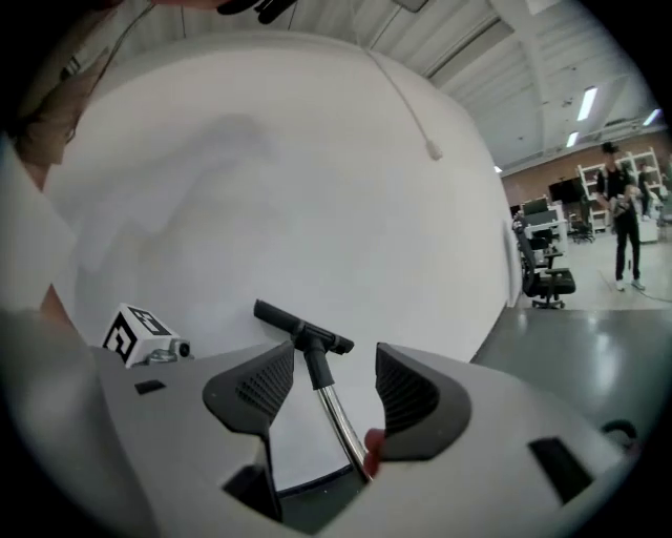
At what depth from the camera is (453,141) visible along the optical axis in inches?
34.55

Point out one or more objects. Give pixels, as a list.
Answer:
- wand [339,419]
- office chair [545,278]

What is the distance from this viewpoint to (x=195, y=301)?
30.0 cm

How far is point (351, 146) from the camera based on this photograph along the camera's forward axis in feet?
1.653

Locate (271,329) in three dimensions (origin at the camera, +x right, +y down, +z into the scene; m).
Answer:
(-0.172, 0.164, 0.372)

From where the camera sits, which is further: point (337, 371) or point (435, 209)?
point (435, 209)

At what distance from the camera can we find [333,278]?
45.2 cm

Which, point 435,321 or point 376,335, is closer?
point 376,335

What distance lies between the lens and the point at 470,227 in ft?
2.675

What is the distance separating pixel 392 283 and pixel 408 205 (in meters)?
0.329

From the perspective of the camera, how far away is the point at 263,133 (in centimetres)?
37.9

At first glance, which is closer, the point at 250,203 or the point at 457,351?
the point at 250,203

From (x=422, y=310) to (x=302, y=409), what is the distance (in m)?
0.565

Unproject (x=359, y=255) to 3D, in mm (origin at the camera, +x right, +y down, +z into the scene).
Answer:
(66, -30, 495)

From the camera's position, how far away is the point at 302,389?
0.381 metres

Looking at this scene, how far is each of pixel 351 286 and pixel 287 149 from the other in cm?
46.6

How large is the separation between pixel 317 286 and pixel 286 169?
34.8 cm

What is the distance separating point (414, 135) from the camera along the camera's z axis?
67.0 centimetres
